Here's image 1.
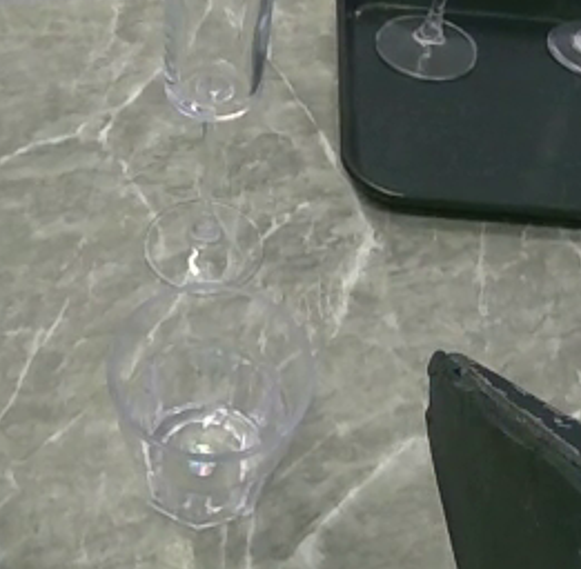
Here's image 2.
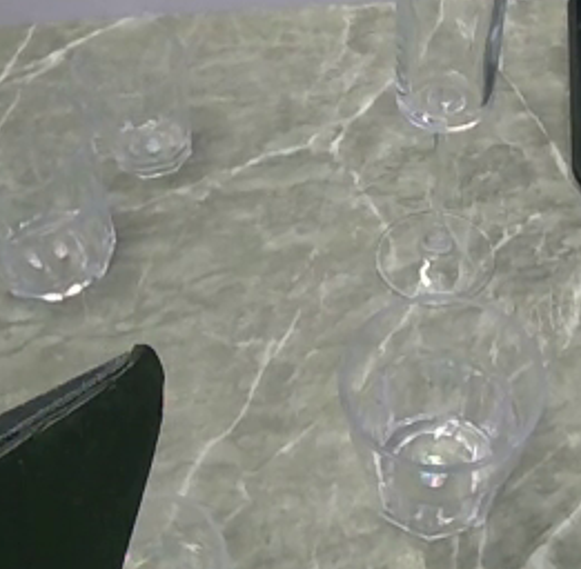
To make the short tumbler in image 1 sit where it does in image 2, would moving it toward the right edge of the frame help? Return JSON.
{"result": "yes"}
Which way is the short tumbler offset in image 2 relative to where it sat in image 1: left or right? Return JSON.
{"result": "right"}
